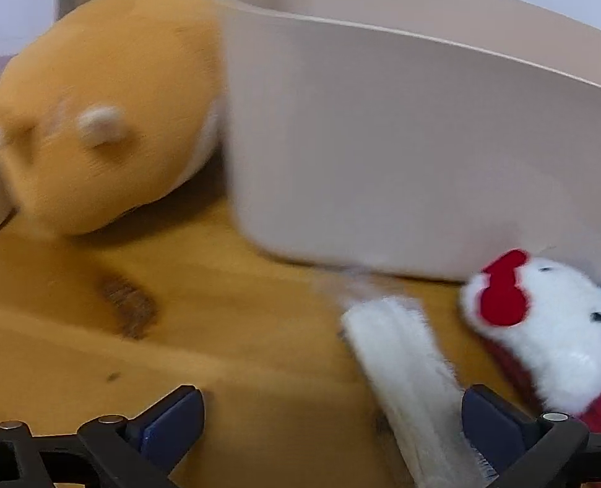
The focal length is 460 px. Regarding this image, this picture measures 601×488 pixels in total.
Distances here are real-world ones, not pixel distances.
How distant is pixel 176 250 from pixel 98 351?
0.065m

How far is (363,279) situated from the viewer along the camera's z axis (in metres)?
0.210

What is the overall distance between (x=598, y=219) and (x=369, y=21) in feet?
0.701

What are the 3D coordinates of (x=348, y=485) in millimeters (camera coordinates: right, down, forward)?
(15, 81, 140)

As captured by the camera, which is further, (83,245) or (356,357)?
(83,245)

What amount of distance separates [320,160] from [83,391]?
0.125m

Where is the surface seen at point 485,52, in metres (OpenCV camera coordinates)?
(0.056, -0.060, 0.126)

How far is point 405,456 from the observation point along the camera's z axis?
14.2cm

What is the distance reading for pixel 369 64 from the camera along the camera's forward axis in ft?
0.447

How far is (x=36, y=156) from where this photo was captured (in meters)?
0.162

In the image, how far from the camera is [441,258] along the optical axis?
19.5cm

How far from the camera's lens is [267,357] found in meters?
0.178

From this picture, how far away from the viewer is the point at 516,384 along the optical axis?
0.166 meters

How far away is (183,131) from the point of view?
0.190 meters

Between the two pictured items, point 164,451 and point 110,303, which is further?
point 110,303

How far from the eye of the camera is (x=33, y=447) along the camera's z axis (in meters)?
0.077

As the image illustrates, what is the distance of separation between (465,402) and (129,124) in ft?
0.518

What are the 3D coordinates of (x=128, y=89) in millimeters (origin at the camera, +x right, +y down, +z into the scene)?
(-70, -64, 172)

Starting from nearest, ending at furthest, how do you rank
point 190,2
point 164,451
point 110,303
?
point 164,451 < point 110,303 < point 190,2

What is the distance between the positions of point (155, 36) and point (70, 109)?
54 millimetres

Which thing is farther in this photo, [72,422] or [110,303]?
[110,303]

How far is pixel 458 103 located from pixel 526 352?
9.0 cm

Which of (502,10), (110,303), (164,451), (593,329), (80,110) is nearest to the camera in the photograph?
(164,451)
